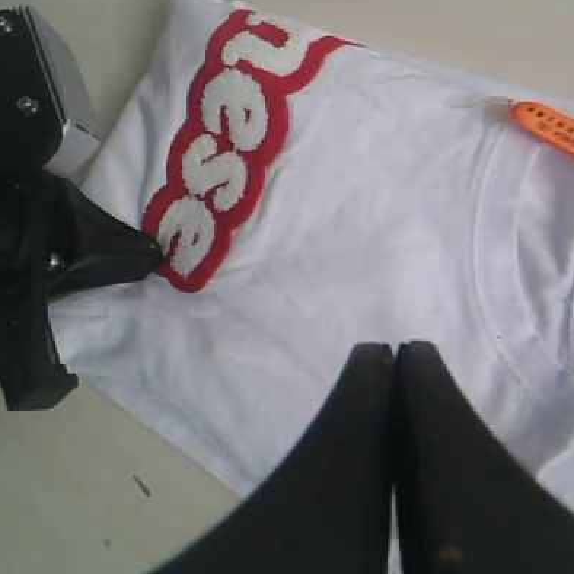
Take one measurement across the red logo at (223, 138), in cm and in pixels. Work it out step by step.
Real span ≈ 14.8 cm
Edges: (163, 248), (290, 20)
Span in the image = √((290 - 163)² + (248 - 20)²) = 261 px
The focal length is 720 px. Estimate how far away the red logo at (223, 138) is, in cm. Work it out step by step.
Depth = focal length × real span / span in the image = 720 × 14.8 / 261 = 40.8 cm
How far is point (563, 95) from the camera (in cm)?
35.5
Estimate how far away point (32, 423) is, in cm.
39.8
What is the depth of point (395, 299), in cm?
35.2
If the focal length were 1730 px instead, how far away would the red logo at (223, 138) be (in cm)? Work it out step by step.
Depth = focal length × real span / span in the image = 1730 × 14.8 / 261 = 98.1 cm
